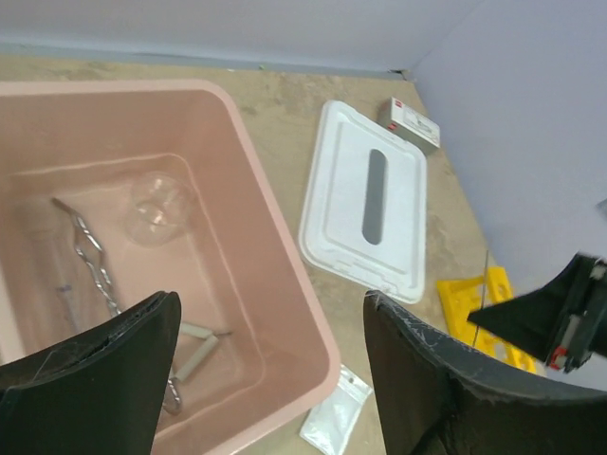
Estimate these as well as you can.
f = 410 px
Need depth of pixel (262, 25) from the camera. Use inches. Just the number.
22

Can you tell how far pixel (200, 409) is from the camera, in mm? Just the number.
383

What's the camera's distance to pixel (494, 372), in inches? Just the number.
3

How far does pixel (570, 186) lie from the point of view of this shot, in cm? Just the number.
65

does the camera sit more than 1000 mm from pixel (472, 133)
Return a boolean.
false

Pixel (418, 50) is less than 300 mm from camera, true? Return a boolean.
false

